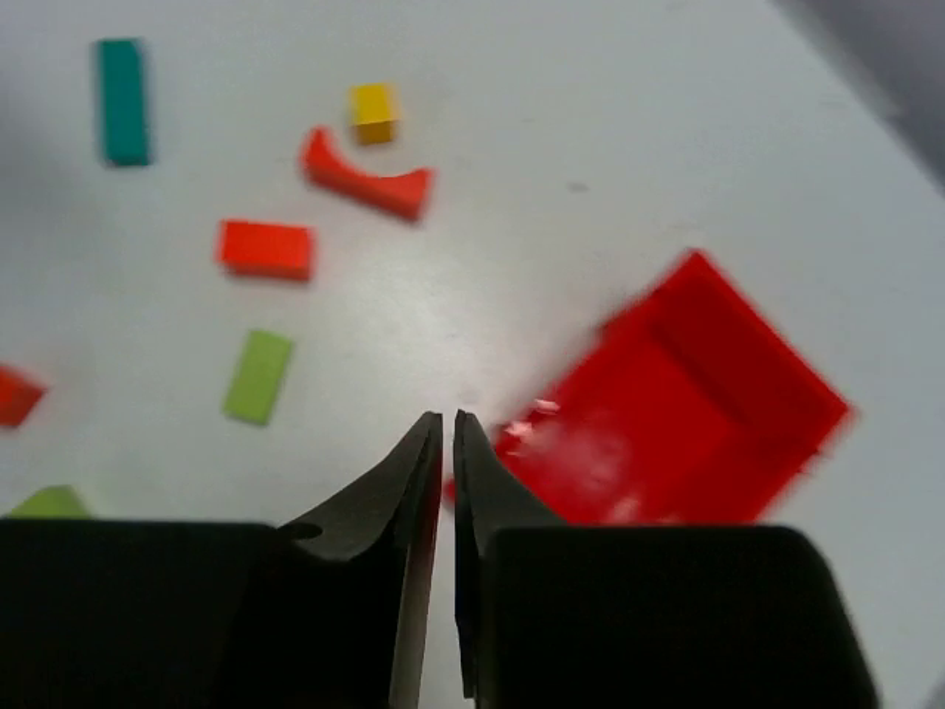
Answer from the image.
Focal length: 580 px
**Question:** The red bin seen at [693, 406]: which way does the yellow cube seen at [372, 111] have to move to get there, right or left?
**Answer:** right

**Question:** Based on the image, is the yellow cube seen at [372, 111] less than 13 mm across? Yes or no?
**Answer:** no

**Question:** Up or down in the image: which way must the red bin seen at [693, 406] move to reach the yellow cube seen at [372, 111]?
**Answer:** up

